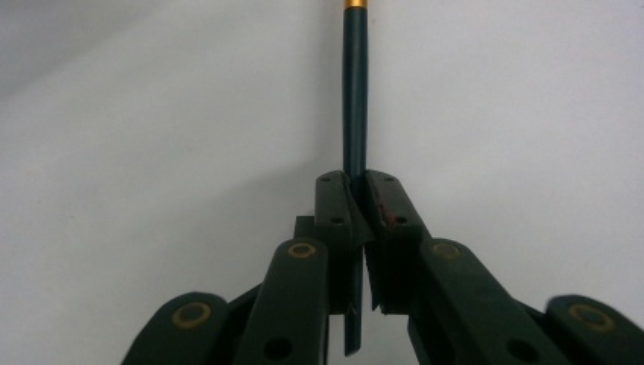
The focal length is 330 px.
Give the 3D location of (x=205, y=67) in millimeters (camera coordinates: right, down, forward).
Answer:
(-39, -39, 111)

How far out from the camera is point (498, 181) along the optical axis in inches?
4.80

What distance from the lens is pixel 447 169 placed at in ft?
0.393

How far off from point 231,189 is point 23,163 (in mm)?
68

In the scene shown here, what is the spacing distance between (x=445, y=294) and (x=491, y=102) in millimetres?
89

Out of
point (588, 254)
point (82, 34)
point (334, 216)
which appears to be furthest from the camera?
point (588, 254)

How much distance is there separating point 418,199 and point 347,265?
0.184ft

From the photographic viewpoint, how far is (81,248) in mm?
110

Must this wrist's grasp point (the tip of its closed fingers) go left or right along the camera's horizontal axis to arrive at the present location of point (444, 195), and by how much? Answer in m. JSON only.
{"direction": "right", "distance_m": 0.034}

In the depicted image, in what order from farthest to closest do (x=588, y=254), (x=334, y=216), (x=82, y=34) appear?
(x=588, y=254)
(x=82, y=34)
(x=334, y=216)

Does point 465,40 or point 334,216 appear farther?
point 465,40

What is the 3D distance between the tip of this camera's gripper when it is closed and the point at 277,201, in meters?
0.026

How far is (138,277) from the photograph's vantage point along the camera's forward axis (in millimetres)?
112

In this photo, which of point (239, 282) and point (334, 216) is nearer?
point (334, 216)

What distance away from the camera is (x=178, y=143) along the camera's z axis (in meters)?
0.111

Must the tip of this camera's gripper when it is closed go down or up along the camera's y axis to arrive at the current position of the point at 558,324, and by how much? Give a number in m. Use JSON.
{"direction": "down", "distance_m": 0.016}

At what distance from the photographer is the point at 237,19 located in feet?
0.363

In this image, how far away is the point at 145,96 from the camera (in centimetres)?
10.9

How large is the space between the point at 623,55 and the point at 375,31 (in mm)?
95

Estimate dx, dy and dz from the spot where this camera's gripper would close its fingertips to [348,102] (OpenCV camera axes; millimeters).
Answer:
(-3, -28, -25)

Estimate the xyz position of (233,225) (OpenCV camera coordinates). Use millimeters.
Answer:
(-31, 15, 114)

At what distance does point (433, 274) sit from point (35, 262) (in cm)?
12.6

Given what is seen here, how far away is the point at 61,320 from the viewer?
0.362 ft

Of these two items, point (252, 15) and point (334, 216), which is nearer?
point (334, 216)

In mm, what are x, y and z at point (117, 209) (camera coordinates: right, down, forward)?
(-69, 9, 110)

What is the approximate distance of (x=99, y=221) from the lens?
0.361 ft

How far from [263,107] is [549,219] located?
0.376 ft
